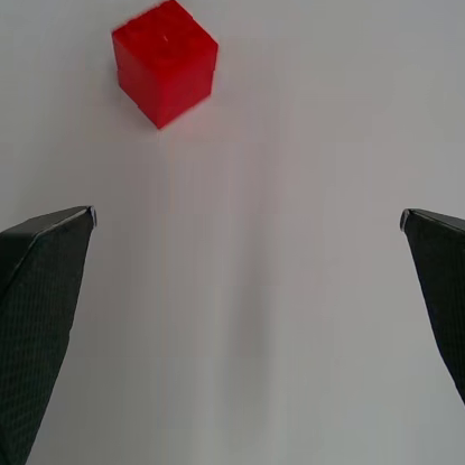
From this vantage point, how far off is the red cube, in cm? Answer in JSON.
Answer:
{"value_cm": 19.0}
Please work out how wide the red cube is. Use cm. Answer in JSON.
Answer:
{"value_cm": 5.0}
